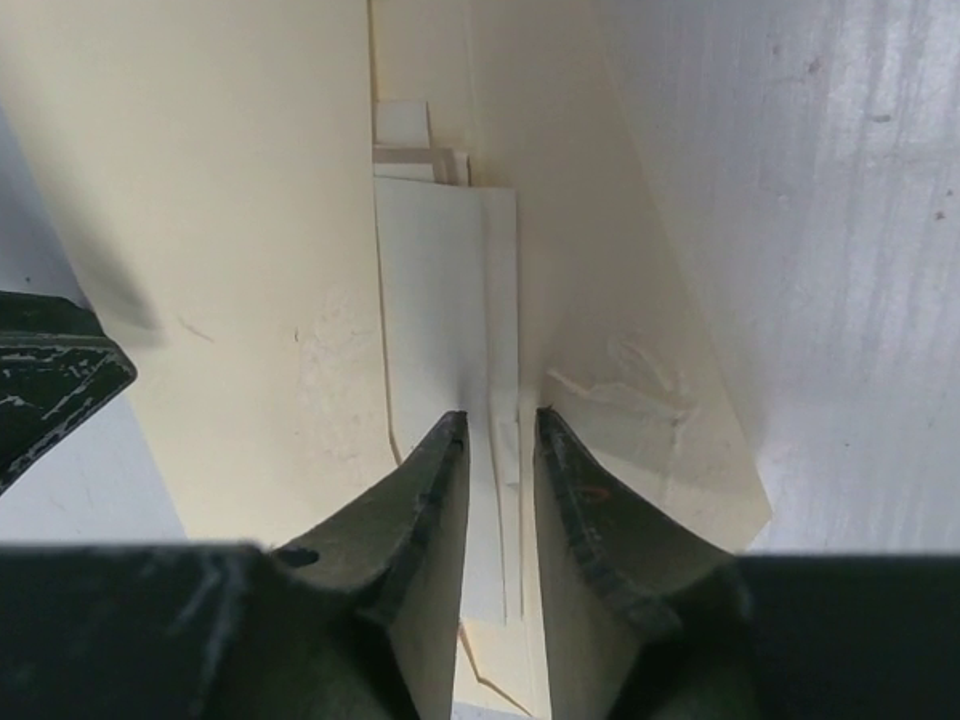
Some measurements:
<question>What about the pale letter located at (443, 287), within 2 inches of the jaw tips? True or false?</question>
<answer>true</answer>
